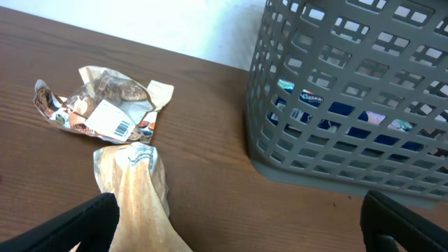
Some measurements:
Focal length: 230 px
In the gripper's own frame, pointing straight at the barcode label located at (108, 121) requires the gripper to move down.
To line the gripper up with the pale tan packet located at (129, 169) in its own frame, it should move 3.6 inches to the left and 2.3 inches down.
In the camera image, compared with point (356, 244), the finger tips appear higher.
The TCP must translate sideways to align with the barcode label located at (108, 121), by 5.6 inches to the left.
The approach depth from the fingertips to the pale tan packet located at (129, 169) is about 4.1 inches.
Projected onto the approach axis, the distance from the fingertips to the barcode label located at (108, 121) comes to 6.9 inches.
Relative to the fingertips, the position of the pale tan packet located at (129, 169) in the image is higher.
